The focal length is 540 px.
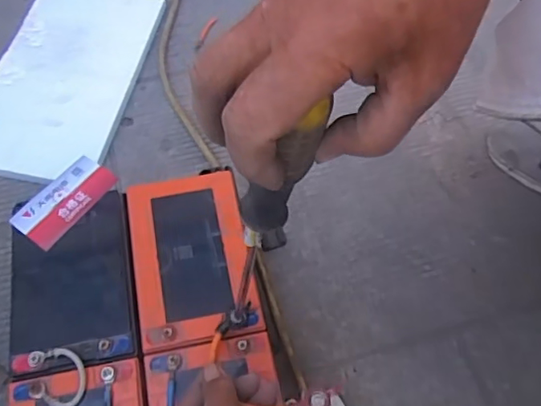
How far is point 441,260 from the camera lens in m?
0.599

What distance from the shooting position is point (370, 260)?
23.23 inches

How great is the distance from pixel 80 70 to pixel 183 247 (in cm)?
33.4

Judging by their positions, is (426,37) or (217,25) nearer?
(426,37)

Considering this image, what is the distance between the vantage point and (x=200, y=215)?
1.602 ft

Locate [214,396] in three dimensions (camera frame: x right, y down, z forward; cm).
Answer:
(-3.8, 13.1, 36.8)

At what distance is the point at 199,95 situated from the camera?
22.2 centimetres

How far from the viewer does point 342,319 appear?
55.8cm

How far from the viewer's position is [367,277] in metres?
0.582

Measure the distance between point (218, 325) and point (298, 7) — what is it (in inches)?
11.80

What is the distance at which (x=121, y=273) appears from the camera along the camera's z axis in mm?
465

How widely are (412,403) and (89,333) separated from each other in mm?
308

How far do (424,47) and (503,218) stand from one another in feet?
1.554

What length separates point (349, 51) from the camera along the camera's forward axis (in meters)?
0.191

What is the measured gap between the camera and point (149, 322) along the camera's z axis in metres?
0.444

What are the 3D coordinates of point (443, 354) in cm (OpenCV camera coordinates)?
(17.1, 15.0, 55.1)

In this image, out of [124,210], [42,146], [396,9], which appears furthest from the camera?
[42,146]

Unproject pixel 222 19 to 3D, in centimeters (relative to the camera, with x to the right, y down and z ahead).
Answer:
(-6.8, -26.2, 75.8)

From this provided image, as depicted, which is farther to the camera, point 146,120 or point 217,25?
point 217,25

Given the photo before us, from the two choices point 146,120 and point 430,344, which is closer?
point 430,344

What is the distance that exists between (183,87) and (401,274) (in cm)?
35.7

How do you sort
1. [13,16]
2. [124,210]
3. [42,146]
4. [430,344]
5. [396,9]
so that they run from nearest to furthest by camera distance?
[396,9], [124,210], [430,344], [42,146], [13,16]

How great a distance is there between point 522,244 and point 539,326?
0.091 m
